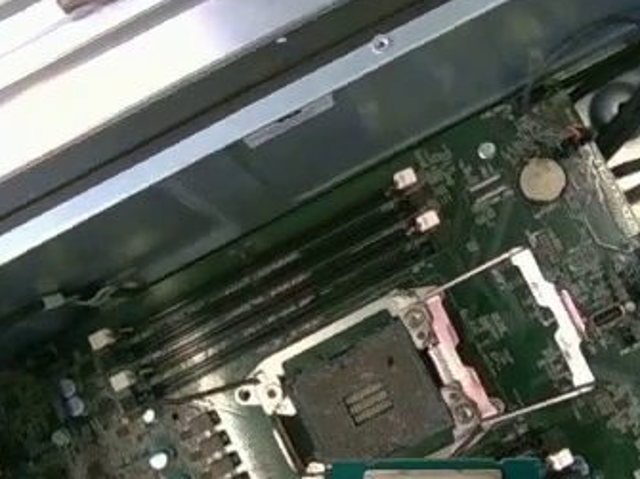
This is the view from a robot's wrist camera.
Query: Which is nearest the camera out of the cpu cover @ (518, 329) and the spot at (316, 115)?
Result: The spot at (316, 115)
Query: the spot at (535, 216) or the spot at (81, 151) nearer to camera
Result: The spot at (81, 151)
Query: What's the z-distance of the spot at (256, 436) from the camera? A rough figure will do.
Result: Roughly 33 centimetres
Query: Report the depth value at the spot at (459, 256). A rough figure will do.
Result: Roughly 33 centimetres
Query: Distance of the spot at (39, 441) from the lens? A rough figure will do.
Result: Roughly 34 centimetres
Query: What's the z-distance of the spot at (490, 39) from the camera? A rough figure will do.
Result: Roughly 24 centimetres
